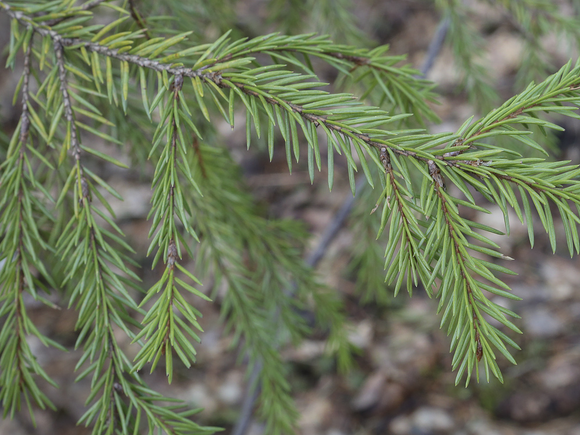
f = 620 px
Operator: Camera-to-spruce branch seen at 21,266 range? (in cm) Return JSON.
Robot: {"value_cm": 24.1}
